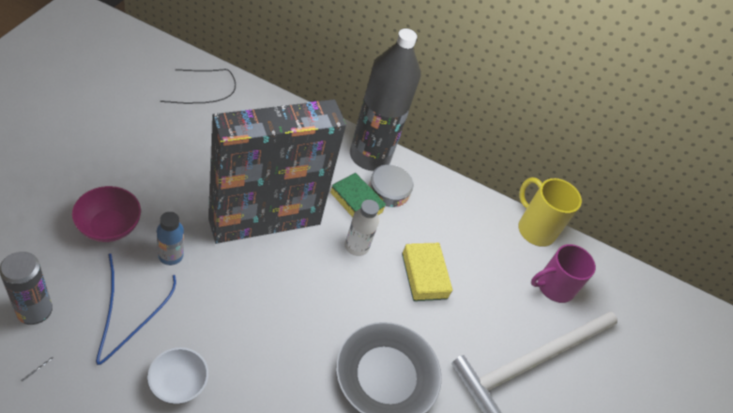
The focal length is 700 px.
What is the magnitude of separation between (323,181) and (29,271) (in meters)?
0.471

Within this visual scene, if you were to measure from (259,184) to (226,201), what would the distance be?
6.1 cm

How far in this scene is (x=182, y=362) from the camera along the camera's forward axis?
3.558 feet

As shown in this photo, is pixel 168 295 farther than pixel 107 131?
No

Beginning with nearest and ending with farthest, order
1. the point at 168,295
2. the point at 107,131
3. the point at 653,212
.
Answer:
the point at 168,295
the point at 107,131
the point at 653,212

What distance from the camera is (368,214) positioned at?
1.189 m

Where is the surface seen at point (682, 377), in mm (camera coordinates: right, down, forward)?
(562, 304, 1259)

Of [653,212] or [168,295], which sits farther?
[653,212]

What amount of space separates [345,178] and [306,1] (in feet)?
1.506

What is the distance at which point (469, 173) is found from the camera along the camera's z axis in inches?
66.93

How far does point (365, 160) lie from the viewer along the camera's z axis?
1.382 metres

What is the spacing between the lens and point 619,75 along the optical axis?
4.446ft

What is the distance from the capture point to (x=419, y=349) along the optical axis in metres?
1.171

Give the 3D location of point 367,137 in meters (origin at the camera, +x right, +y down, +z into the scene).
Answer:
(0.002, -0.131, 1.337)

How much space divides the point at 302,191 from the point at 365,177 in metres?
0.227

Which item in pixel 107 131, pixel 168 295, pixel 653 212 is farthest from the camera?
pixel 653 212

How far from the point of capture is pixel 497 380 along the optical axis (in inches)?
45.49

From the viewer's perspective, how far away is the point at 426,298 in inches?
48.70

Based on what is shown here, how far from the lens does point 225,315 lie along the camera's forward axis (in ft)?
3.781

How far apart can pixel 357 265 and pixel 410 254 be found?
98 millimetres

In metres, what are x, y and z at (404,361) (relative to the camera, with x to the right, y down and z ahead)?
(0.063, 0.257, 1.163)

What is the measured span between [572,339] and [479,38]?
62.1 centimetres
